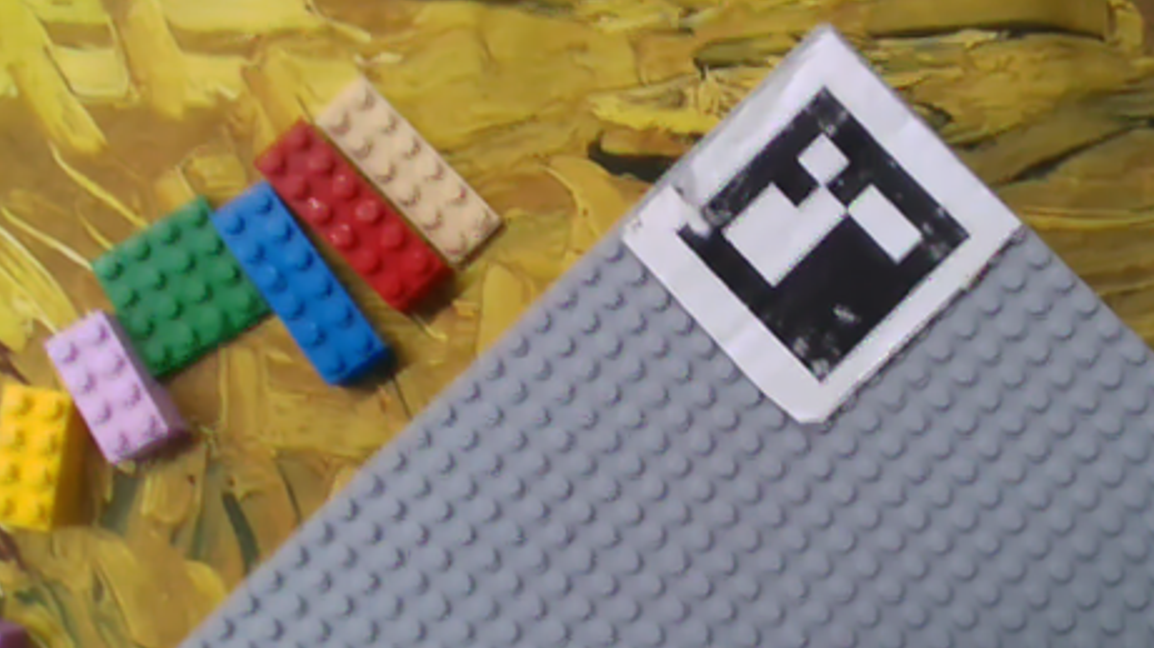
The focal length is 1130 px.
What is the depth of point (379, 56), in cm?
27.6
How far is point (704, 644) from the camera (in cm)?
27.0
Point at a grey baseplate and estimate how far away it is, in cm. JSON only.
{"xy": [1025, 556], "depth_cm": 26.9}
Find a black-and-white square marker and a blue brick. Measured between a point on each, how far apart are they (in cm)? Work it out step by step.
Black-and-white square marker: pixel (824, 223), depth ≈ 27.2 cm
Blue brick: pixel (281, 258), depth ≈ 26.7 cm
Difference in the image plane ≈ 12.9 cm
Depth difference = 27.2 - 26.7 = 0.5 cm
Total distance = sqrt(difference in the image plane^2 + depth difference^2) = sqrt(12.9^2 + 0.5^2) = 12.9 cm
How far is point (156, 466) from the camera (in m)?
0.276
